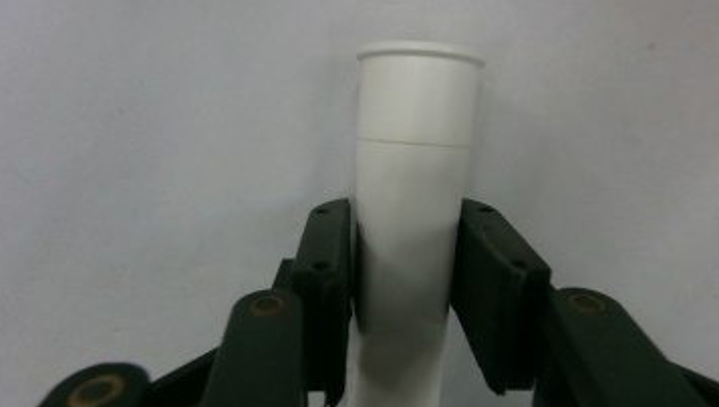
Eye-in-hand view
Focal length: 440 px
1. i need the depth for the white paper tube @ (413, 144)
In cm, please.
about 7.9cm
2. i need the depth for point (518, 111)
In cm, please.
about 11.1cm
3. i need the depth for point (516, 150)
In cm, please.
about 11.2cm
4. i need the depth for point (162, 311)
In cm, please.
about 11.6cm
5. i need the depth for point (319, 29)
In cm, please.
about 10.9cm
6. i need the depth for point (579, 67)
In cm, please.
about 11.0cm
